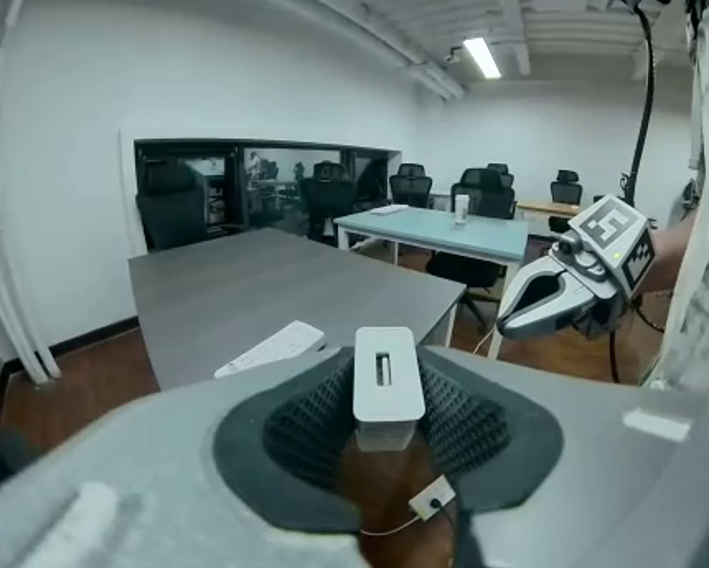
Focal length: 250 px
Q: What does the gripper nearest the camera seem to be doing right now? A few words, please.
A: Holding a white box-like object
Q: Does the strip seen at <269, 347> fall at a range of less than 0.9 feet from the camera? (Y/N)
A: N.
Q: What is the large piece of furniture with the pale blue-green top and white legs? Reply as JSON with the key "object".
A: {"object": "table"}
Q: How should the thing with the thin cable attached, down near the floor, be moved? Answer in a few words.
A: Gently, without tugging the cable
